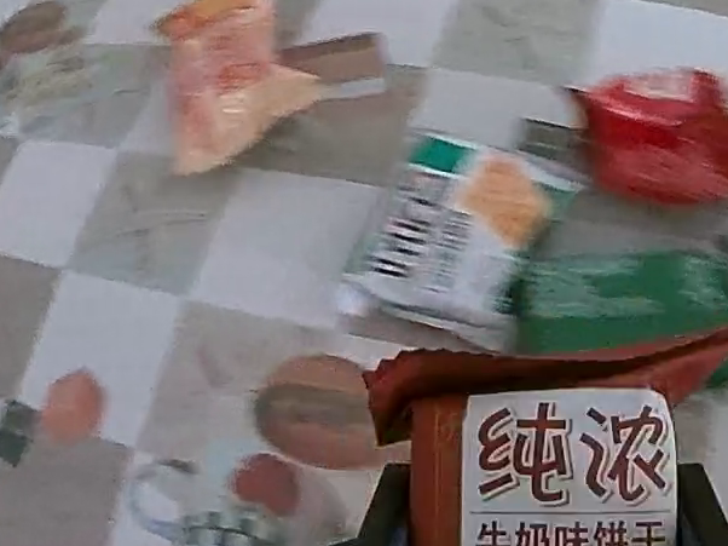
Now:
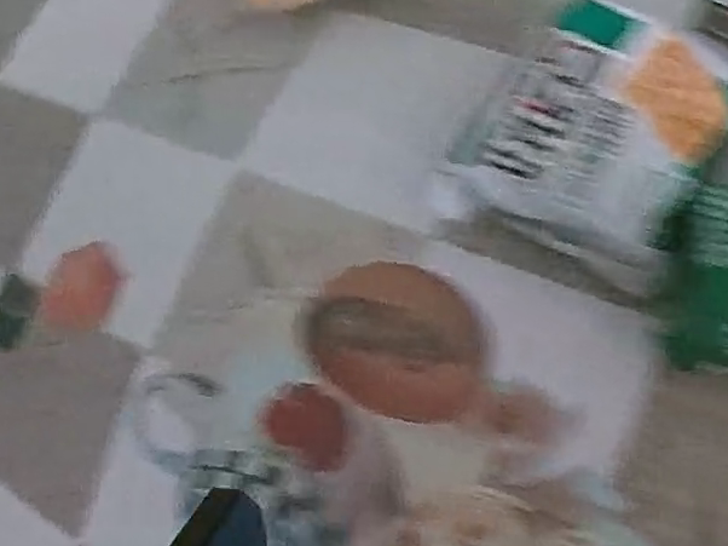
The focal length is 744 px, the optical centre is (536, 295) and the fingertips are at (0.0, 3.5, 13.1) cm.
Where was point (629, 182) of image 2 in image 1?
[475, 268]
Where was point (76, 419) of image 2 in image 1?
[82, 509]
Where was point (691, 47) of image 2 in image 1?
[511, 162]
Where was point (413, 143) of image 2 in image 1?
[316, 263]
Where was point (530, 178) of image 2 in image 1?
[404, 277]
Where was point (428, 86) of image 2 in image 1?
[322, 218]
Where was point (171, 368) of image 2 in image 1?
[154, 458]
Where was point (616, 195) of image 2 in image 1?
[467, 279]
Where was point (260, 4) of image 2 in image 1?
[186, 168]
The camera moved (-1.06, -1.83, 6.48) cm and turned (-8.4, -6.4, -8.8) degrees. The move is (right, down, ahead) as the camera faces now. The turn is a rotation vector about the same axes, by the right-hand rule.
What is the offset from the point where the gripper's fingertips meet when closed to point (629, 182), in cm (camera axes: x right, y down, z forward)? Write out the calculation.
Same point in image 1: (475, 268)
Lens distortion: small
Without the rotation = (475, 268) rotated by (8.4, 6.4, 8.8) degrees = (571, 155)
Parallax in x = 571 − 629 = -58 px
Pixels from centre = 571 − 536 = 35 px
Depth = (focal length × move right − pixels from centre × move ahead) / parallax = (744 × (-1.06) − 35 × 6.48) / (-58) = (-788.64 − 226.8) / (-58) = -1015.44 / (-58) = 17.5 cm
Right of the camera = (x − centre x) × depth / focal length = (629 − 536) × 17.5 / 744 = 2.2 cm
Down from the camera = (y − centre y) × depth / focal length = (182 − 295) × 17.5 / 744 = -2.7 cm
From the fingertips = (right, down, depth) − fingertips = (2.2, -2.7, 17.5) − (0.0, 3.5, 13.1) = (2.2, -6.2, 4.4) cm
Would closing now pinch that exact spot? no
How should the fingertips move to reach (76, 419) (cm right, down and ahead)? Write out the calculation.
Same point in image 1: (82, 509)
Lens distortion: too large to triangulate
Depth by eye ≈ 19.0 cm
Right of the camera ≈ -13.8 cm
Down from the camera ≈ 3.7 cm
From the fingertips = (right, down, depth) − fingertips = (-13.8, 3.7, 19.0) − (0.0, 3.5, 13.1) = (-13.8, 0.2, 5.9) cm
Would closing now pinch that exact spot? no
